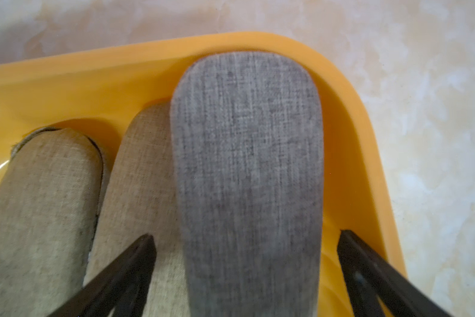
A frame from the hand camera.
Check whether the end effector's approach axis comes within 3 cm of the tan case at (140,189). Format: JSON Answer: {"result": false}
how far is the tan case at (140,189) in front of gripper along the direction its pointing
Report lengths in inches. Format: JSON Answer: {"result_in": 0.8}
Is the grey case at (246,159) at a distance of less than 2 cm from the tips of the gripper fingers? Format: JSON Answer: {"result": false}
